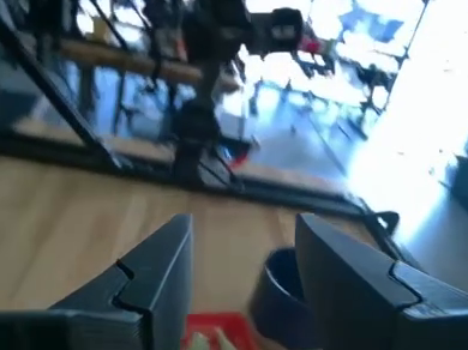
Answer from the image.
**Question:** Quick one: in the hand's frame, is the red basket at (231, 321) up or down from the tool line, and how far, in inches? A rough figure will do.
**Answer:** down by 9 in

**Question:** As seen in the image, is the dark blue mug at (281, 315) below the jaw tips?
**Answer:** yes

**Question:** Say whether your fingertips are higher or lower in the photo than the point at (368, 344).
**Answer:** higher

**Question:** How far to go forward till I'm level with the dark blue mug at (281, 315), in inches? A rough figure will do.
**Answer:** approx. 9 in

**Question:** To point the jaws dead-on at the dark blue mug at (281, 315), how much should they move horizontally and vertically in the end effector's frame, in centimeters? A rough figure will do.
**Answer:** right by 6 cm / down by 23 cm

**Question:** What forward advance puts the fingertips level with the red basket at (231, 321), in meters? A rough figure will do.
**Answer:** approx. 0.22 m

